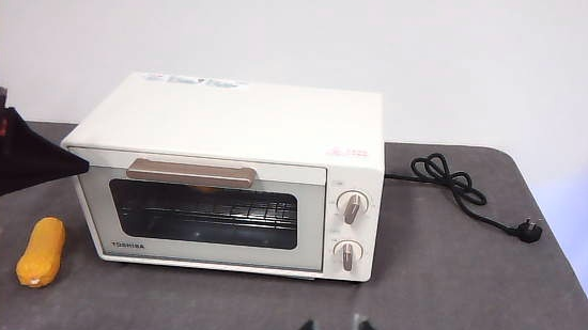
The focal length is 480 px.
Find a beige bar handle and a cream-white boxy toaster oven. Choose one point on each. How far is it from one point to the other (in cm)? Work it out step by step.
Beige bar handle: at (144, 169), depth: about 52.7 cm
Cream-white boxy toaster oven: at (216, 174), depth: about 52.7 cm
Offset across the image: about 7.8 cm
Depth offset = 52.7 - 52.7 = 0.0 cm
Distance = sqrt(offset across the image^2 + depth offset^2) = sqrt(7.8^2 + 0.0^2) = 7.8 cm
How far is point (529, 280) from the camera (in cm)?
72.0
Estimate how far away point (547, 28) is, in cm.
87.9
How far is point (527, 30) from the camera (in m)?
0.881
